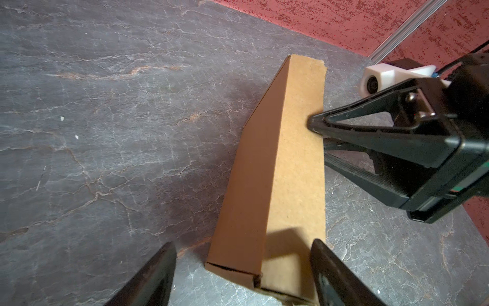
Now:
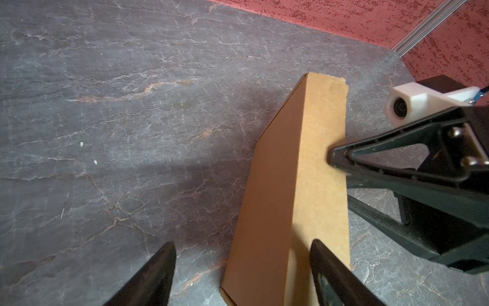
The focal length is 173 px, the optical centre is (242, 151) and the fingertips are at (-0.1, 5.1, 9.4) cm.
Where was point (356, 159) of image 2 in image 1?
[332, 123]
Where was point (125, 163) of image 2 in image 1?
[109, 140]
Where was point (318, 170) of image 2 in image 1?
[298, 133]
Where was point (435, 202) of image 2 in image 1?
[394, 150]
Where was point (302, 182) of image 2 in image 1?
[286, 143]
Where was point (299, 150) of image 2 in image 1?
[282, 115]
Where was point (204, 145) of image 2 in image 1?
[191, 128]
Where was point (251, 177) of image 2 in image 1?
[237, 159]
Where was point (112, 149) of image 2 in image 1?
[95, 126]
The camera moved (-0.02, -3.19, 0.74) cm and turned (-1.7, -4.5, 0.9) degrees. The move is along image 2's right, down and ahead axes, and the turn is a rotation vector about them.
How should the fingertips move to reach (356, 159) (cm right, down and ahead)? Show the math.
Match in image 1: (332, 123)
Lens distortion: small
Corrected for the turn = (332, 123) rotated by (1.7, 4.5, -0.9) degrees = (350, 115)
Shift in y = 115 - 159 = -44 px
Pixels from centre = 115 - 151 = -36 px
Depth = (focal length × move down - pixels from centre × move ahead) / shift = (173 × (-3.19) - (-36) × 0.74) / (-44) = (-551.87 - (-26.64)) / (-44) = -525.23 / (-44) = 11.9 cm
Right of the camera = (x - centre x) × depth / focal length = (356 - 242) × 11.9 / 173 = 7.8 cm
Down from the camera = (y - centre y) × depth / focal length = (159 - 151) × 11.9 / 173 = 0.6 cm
Offset = (right, down, depth) - fingertips = (7.8, 0.6, 11.9) - (-0.1, 5.1, 9.4) = (7.9, -4.5, 2.5) cm
If I closed now, would that point be between the fingertips? no
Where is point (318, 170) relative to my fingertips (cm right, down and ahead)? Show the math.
Match in image 1: (298, 133)
Lens distortion: small
Corrected for the turn = (298, 133) rotated by (1.7, 4.5, -0.9) degrees = (313, 126)
Shift in y = 126 - 170 = -44 px
Pixels from centre = 126 - 151 = -25 px
Depth = (focal length × move down - pixels from centre × move ahead) / shift = (173 × (-3.19) - (-25) × 0.74) / (-44) = (-551.87 - (-18.5)) / (-44) = -533.37 / (-44) = 12.1 cm
Right of the camera = (x - centre x) × depth / focal length = (318 - 242) × 12.1 / 173 = 5.3 cm
Down from the camera = (y - centre y) × depth / focal length = (170 - 151) × 12.1 / 173 = 1.3 cm
Offset = (right, down, depth) - fingertips = (5.3, 1.3, 12.1) - (-0.1, 5.1, 9.4) = (5.4, -3.8, 2.7) cm
If I closed now, would that point be between the fingertips? no
